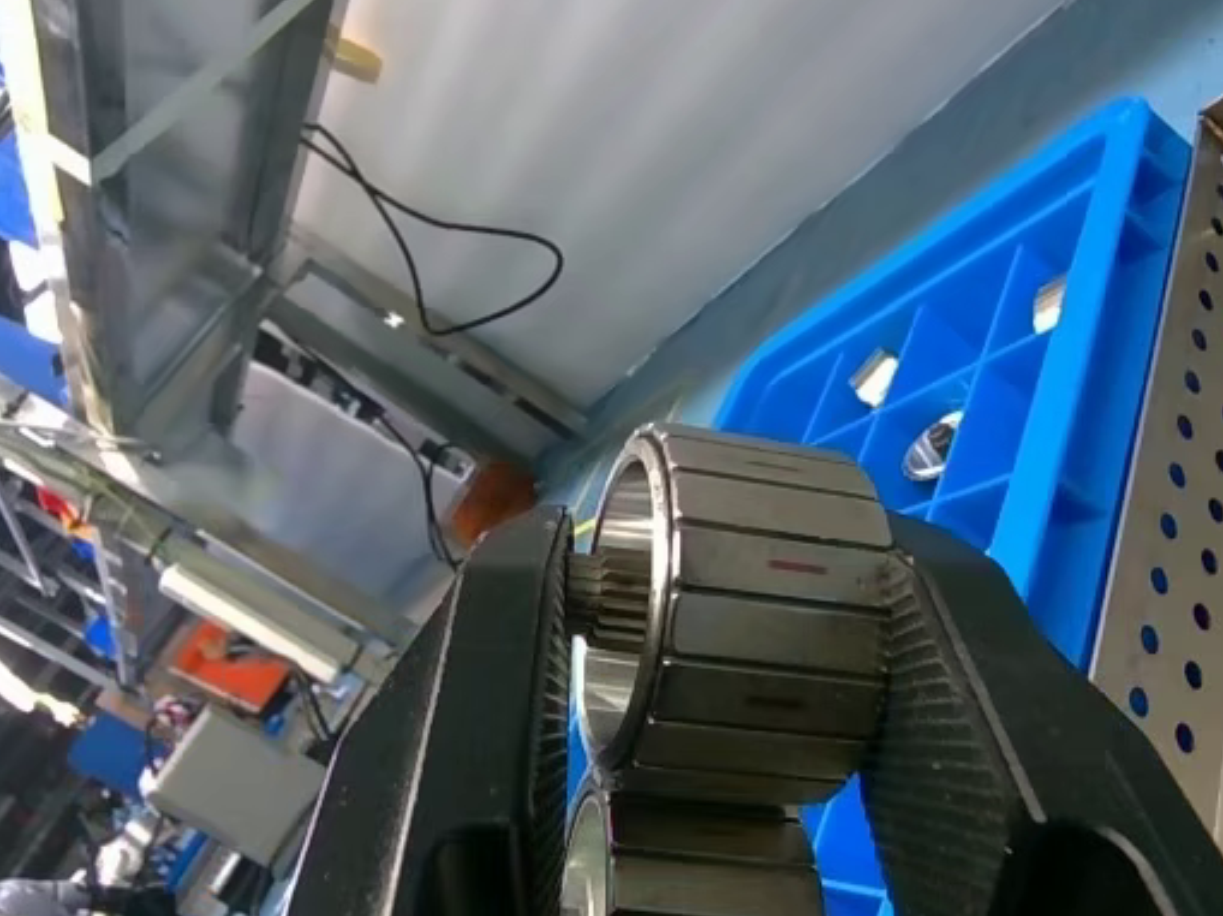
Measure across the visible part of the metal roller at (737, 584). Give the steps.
Physical size ~ 3.4 cm
Edge pixels: (702, 796), (762, 443)
Size in pixels = sqrt((762 - 702)**2 + (796 - 443)**2) = 358 px
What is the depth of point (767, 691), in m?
0.081
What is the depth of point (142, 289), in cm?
79.0
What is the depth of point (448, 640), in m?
0.073
